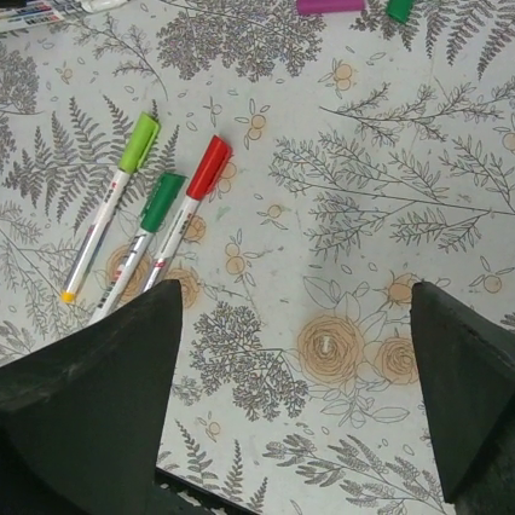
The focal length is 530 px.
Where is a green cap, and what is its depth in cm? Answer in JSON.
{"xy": [145, 128], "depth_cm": 35.0}
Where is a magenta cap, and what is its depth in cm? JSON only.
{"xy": [345, 0], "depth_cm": 31.0}
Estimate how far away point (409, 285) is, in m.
0.294
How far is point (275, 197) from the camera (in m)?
0.325
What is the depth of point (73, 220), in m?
0.376
